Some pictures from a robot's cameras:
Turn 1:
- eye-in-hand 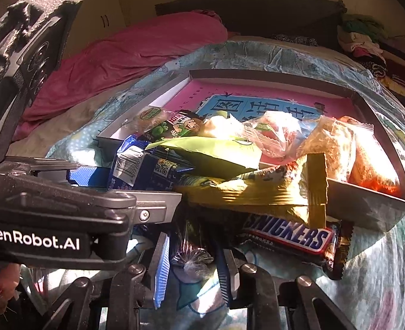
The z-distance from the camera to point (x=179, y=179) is 12.0 cm.
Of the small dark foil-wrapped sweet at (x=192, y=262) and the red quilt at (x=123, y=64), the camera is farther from the red quilt.
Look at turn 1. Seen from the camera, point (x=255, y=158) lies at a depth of 11.1 cm.
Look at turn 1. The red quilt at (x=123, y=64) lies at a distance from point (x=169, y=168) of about 59.7 cm.
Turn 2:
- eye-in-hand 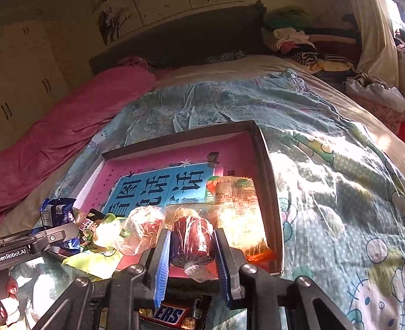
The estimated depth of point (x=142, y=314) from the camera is 10.9 cm.
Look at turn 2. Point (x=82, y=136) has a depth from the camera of 60.5 cm.
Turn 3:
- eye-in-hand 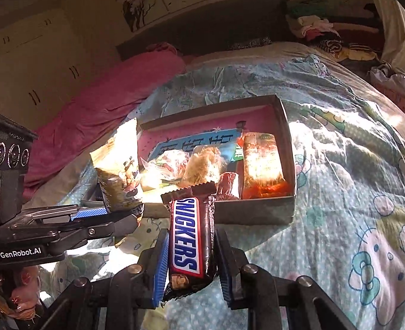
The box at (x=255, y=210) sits 14.9 cm from the camera.
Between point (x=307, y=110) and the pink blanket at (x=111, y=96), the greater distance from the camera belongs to the pink blanket at (x=111, y=96).
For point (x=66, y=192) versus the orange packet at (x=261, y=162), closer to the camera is the orange packet at (x=261, y=162).
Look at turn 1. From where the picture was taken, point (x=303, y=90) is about 25.1 cm away.
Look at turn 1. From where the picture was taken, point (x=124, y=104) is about 29.9 cm away.
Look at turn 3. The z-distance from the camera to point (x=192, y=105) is 46.9 cm.
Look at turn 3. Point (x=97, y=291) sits 5.6 cm from the camera.
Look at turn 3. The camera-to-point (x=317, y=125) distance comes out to 23.1 cm.
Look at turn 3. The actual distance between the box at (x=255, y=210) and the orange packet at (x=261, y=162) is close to 4.9 cm.
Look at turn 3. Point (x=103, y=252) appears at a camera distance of 18.9 cm.
